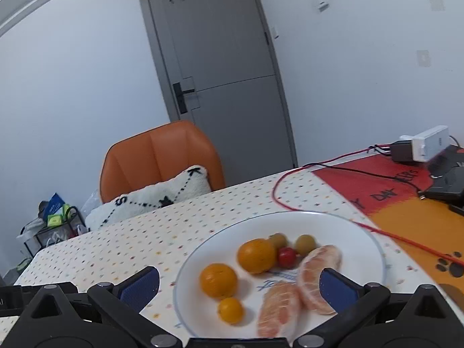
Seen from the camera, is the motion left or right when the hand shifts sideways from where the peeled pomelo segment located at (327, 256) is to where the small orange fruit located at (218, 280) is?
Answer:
left
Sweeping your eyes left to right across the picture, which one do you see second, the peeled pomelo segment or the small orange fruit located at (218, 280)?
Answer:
the peeled pomelo segment
